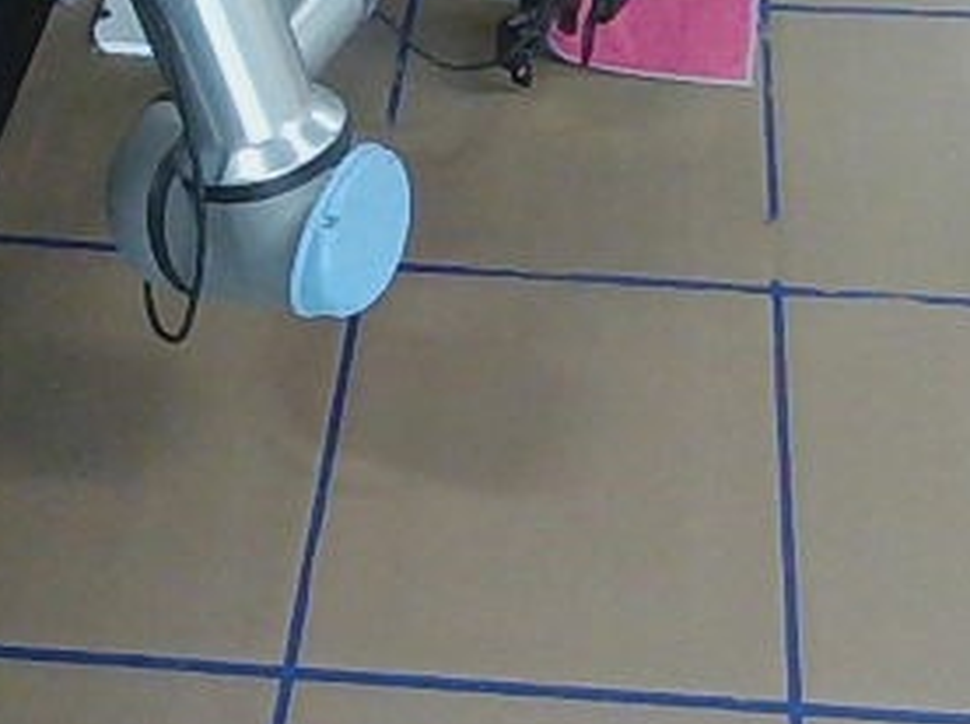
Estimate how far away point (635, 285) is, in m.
1.232
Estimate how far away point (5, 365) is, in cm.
118.5
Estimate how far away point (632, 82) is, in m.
1.392
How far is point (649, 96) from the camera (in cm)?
138.1
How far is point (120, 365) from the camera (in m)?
1.186
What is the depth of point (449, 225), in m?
1.276
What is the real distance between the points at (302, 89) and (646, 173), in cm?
57.6
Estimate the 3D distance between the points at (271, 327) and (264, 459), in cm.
14.2
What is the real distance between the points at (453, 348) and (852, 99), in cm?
52.8
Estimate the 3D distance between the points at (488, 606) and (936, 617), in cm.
36.6
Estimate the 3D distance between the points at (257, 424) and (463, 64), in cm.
48.3
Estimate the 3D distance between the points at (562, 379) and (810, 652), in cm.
32.4
